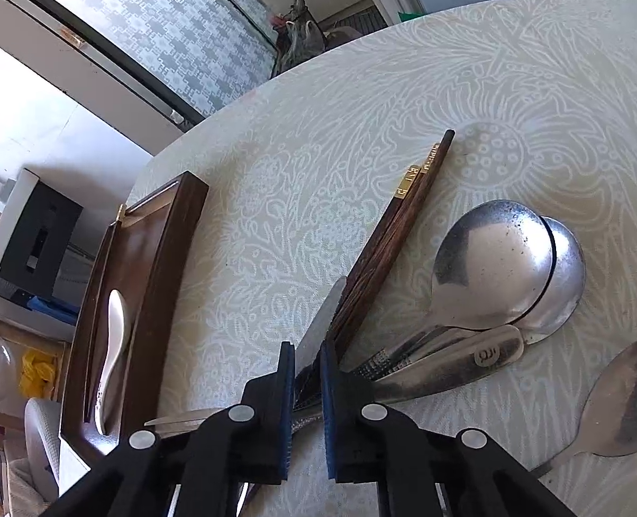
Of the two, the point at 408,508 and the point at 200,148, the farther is the point at 200,148.
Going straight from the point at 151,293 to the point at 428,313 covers 0.198 meters.
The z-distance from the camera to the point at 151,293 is 0.225 meters.
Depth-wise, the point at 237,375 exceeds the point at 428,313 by 0.047 meters.
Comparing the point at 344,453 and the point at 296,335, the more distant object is the point at 296,335.
